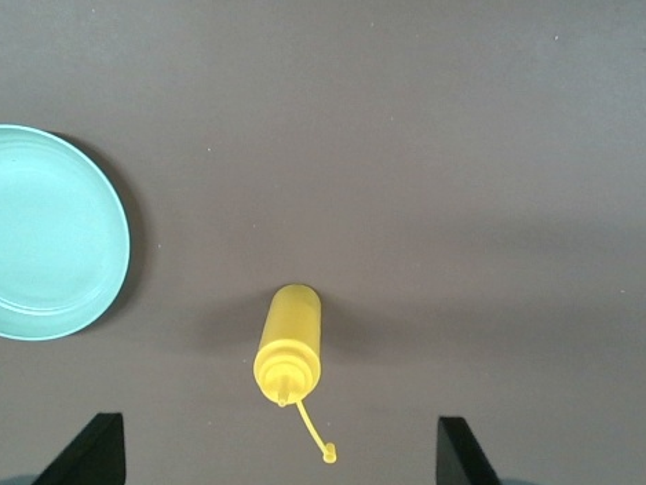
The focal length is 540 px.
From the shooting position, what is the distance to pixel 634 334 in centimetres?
51.9

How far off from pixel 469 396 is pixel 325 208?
0.24 meters

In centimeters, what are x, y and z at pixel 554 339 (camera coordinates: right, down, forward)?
(22.5, 9.4, 51.9)

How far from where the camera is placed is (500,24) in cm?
45.1

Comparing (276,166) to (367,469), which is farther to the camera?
(367,469)

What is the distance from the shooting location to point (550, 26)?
0.45 m

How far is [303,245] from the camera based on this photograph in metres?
0.50

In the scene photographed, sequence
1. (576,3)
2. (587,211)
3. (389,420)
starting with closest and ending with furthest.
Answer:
(576,3) < (587,211) < (389,420)

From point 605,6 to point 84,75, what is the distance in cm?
45.3

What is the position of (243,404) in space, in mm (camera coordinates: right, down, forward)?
(-81, 163, 540)

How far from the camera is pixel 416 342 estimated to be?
52.0 centimetres

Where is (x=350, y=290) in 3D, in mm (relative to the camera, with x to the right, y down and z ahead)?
(26, 45, 509)

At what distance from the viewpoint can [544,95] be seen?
0.47 m

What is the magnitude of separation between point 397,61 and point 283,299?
0.23 m

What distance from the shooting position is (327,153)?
478 mm

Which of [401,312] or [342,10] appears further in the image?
[401,312]

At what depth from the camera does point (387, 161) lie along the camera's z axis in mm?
479

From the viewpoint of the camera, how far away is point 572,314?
0.51 m

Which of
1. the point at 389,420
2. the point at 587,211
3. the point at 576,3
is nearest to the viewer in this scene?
the point at 576,3

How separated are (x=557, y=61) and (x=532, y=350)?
0.27 metres

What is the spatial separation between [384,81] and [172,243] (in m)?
0.24

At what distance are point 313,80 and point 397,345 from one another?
0.26m

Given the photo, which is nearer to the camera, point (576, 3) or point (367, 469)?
point (576, 3)
